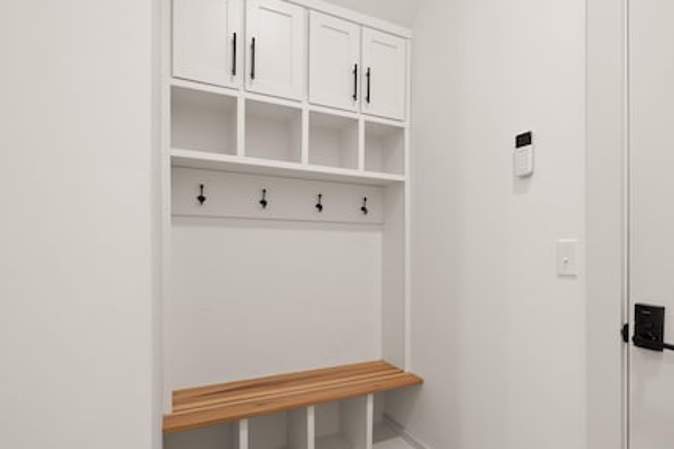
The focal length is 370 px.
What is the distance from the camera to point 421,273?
1958 millimetres

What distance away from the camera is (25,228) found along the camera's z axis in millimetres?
1074

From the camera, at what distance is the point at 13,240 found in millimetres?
1066

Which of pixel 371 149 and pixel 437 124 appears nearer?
pixel 437 124

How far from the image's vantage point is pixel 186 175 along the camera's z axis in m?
2.00

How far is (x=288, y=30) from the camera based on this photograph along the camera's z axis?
193 centimetres

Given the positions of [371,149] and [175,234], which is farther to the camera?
[371,149]

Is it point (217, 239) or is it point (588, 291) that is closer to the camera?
point (588, 291)

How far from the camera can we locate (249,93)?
1.85m

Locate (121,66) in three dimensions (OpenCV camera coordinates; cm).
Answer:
(-55, -41, 115)

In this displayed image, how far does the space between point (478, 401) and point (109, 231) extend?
1481 mm

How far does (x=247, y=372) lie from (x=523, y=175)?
168cm

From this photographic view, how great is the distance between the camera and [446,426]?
170 cm

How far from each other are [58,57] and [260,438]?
1851mm

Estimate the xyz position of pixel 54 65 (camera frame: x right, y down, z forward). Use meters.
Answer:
(-0.69, -0.39, 1.12)

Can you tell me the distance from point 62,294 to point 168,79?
39.8 inches

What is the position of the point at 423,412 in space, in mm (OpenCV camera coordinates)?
(481, 1014, 1881)

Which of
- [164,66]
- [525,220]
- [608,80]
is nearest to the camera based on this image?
[608,80]

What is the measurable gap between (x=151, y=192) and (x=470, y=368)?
139cm

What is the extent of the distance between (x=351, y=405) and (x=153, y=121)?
163 centimetres

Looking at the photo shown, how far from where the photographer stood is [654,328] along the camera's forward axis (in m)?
0.89

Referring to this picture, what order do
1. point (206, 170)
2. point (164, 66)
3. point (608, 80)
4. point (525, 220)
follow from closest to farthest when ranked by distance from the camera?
point (608, 80) < point (525, 220) < point (164, 66) < point (206, 170)

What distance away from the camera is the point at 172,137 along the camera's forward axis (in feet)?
6.60
